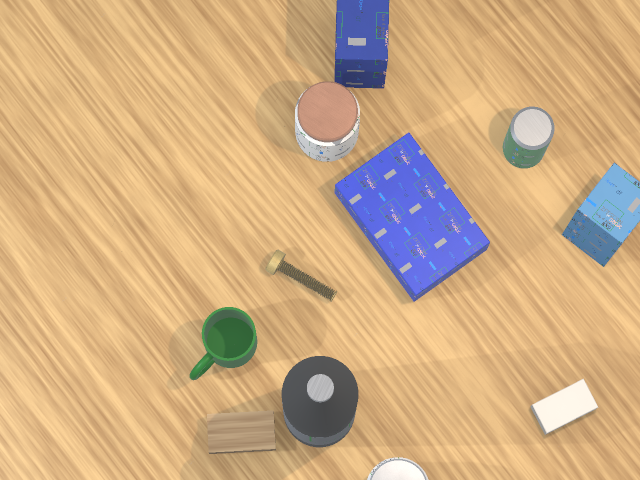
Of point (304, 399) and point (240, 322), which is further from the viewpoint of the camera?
point (240, 322)

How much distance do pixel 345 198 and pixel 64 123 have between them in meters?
0.371

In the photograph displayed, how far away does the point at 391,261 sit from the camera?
318.2 cm

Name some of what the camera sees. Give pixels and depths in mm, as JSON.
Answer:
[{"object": "jar", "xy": [327, 121], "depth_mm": 3140}, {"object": "can", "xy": [528, 137], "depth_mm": 3135}]

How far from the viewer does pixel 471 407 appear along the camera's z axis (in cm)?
322.0

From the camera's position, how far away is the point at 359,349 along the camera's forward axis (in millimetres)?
3230

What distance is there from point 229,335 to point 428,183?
30.9cm

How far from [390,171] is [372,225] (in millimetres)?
70

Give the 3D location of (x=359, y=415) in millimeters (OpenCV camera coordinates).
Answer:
(49, 216, 3218)

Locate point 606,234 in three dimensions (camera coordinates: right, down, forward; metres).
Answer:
(0.336, -0.006, 3.069)

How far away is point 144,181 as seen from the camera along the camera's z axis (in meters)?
3.261

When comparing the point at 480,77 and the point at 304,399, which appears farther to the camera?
the point at 480,77

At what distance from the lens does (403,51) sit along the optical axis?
129.41 inches

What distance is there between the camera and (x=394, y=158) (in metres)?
3.201

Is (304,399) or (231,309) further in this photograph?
(231,309)

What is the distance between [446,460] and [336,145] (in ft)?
1.346

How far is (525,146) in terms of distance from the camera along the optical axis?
3.135 metres

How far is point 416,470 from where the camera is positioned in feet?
10.203
